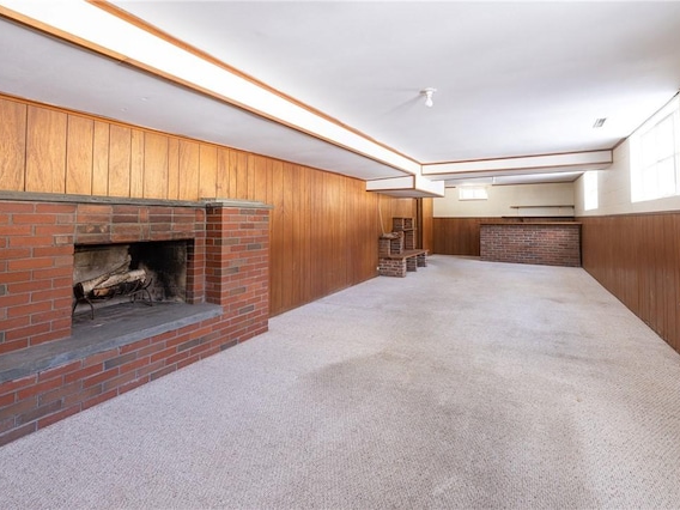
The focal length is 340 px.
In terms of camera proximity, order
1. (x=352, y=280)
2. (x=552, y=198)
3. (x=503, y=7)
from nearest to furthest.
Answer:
(x=503, y=7)
(x=352, y=280)
(x=552, y=198)

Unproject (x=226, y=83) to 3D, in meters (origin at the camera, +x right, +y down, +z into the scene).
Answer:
(-0.75, -1.15, 2.32)

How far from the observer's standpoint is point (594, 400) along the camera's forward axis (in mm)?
2074

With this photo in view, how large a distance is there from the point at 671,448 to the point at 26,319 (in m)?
3.43

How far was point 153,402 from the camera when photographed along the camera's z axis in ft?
7.03

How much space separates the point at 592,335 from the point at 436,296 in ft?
6.89

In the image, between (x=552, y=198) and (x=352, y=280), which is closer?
(x=352, y=280)

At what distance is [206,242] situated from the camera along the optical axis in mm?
3171

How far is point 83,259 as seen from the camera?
281cm

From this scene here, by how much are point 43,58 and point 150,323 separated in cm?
166

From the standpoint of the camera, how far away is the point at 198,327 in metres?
2.80

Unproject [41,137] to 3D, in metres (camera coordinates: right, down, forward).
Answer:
(-1.96, -0.78, 2.32)

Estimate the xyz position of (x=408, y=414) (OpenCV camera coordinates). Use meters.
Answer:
(0.40, 0.91, 1.95)

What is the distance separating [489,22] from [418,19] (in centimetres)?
38

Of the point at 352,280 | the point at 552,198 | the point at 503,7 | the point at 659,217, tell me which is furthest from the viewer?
the point at 552,198

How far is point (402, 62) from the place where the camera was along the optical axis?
226 centimetres

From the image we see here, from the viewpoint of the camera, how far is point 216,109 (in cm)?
246

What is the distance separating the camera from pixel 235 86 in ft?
7.80

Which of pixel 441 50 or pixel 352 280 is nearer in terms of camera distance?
pixel 441 50

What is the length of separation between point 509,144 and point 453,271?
3688mm

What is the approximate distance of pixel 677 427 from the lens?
1.78 m

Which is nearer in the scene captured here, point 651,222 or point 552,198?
point 651,222

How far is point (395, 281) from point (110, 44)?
17.9 ft
